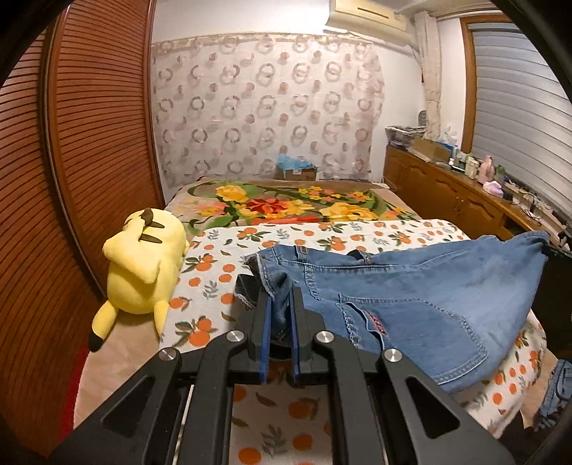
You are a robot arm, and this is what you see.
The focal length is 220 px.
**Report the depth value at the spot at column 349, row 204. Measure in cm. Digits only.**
115.0

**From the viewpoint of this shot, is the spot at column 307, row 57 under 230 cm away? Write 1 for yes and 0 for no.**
1

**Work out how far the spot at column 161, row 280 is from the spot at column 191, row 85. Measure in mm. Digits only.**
1759

